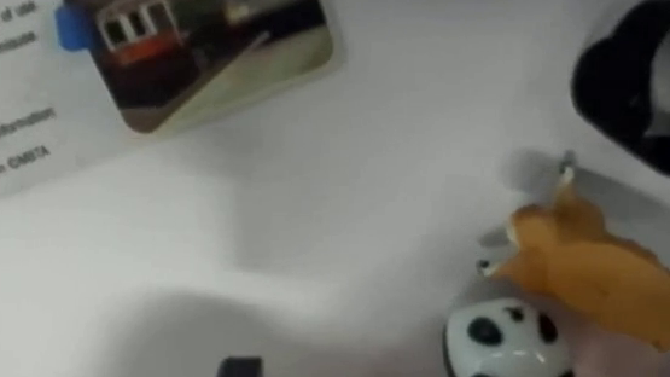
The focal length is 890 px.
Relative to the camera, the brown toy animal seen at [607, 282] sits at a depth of seventeen centimetres.
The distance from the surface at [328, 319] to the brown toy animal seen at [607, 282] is six centimetres.
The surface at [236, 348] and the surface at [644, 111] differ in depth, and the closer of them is the surface at [644, 111].
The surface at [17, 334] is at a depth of eighteen centimetres.
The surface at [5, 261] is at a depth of eighteen centimetres.
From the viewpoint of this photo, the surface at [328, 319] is nineteen centimetres away.
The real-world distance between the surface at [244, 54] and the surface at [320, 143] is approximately two centimetres.
